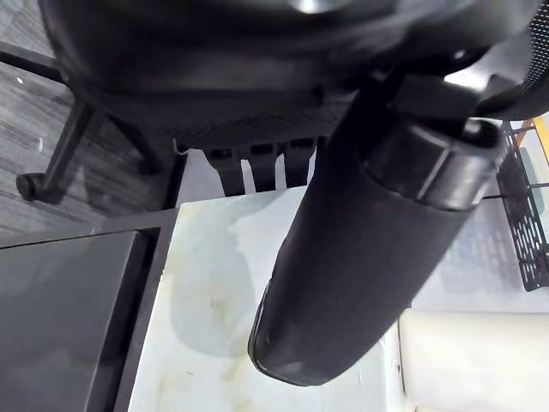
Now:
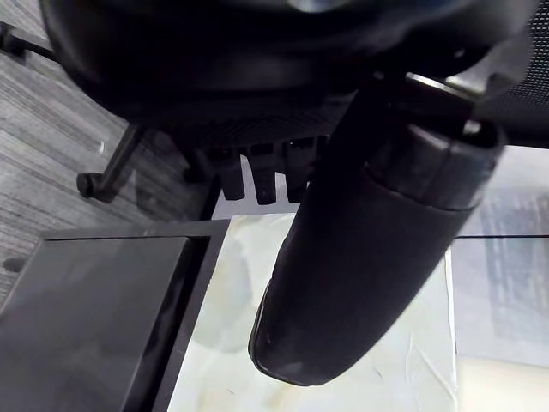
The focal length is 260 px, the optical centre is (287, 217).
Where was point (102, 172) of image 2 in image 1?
[44, 171]
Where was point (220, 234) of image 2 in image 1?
[170, 224]
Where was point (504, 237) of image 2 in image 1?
hidden
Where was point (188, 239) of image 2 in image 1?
[137, 232]
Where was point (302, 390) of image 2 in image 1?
hidden
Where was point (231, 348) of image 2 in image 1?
[187, 333]
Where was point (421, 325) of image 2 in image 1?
hidden
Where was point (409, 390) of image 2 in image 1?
hidden
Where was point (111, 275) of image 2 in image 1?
[60, 278]
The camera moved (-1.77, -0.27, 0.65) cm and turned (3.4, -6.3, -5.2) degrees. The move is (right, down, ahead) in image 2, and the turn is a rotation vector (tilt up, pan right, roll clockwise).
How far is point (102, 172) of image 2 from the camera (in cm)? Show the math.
Match in image 1: (44, 171)
Lens distortion: small
Without the rotation = (44, 171) rotated by (-3.4, 6.3, 5.2) degrees = (99, 172)
Disparity in x = 99 - 102 = -3 px, too small to triangulate
Estimated depth: about 74.1 cm
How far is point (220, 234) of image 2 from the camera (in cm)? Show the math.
Match in image 1: (170, 224)
Lens distortion: small
Without the rotation = (170, 224) rotated by (-3.4, 6.3, 5.2) degrees = (202, 230)
Disparity in x = 202 - 220 = -18 px
Pixels from centre = 202 - 287 = -85 px
Depth = (focal length * move right - pixels from centre * move ahead) / disparity = (260 * (-1.77) - (-85) * 0.65) / (-18) = (-460.2 - (-55.25)) / (-18) = -404.95 / (-18) = 22.5 cm
